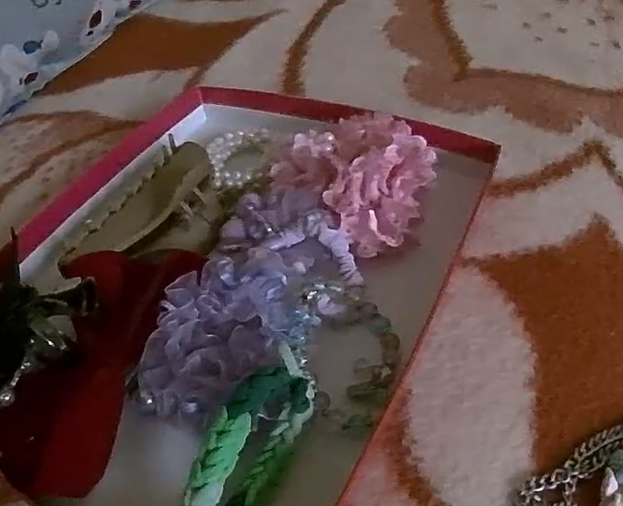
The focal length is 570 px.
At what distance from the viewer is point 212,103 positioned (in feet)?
1.31

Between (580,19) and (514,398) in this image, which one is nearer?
(514,398)

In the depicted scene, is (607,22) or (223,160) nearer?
(223,160)

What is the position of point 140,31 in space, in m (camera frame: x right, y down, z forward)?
(-0.158, -0.231, 0.534)

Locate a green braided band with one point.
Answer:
[239,471]

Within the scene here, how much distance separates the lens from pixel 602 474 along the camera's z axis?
0.21 meters

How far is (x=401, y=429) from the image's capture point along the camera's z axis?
0.722 ft

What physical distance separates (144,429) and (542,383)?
17.6 centimetres

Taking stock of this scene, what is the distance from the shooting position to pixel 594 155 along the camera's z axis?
0.36 m

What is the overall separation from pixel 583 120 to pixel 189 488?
370 mm

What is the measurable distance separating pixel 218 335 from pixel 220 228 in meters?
0.09

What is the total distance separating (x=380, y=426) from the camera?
0.19 metres

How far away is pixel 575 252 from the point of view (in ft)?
0.98

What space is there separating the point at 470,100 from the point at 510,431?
0.847 ft

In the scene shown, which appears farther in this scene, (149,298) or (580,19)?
(580,19)

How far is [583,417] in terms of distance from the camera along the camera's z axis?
0.757 feet

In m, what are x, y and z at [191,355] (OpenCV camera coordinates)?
(-0.046, 0.039, 0.212)

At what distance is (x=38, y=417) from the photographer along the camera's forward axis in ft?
0.65
